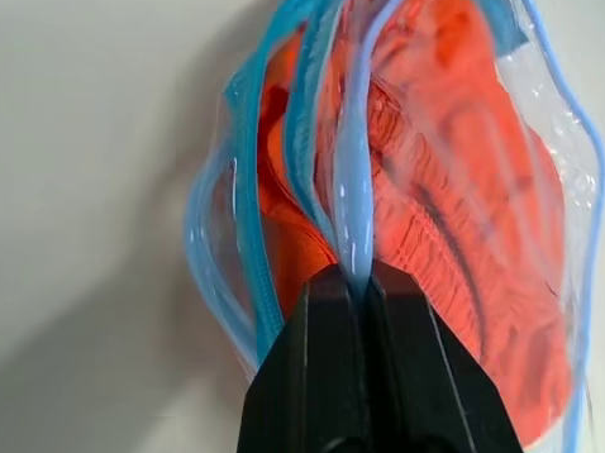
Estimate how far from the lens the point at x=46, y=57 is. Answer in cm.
The camera is 12.5 centimeters from the point at x=46, y=57.
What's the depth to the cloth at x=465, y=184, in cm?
I'd say 15.5 centimeters.
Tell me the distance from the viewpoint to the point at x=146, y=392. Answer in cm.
Estimated at 11.6 centimeters.
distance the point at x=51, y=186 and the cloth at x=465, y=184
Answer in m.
The distance is about 0.116 meters.
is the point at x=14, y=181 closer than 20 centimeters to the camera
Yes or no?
yes
